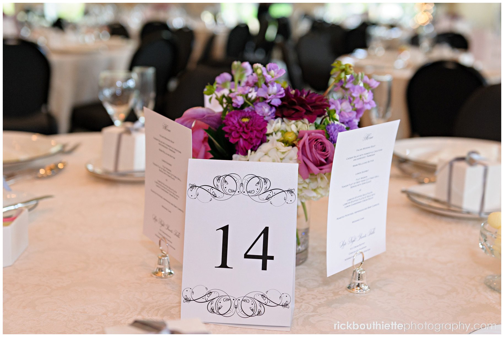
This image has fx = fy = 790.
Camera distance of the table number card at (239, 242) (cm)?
Somewhere near 91.5 cm.

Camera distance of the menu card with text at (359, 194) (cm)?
Somewhere near 97.6 cm.

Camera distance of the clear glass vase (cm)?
Somewhere near 104.5 cm.

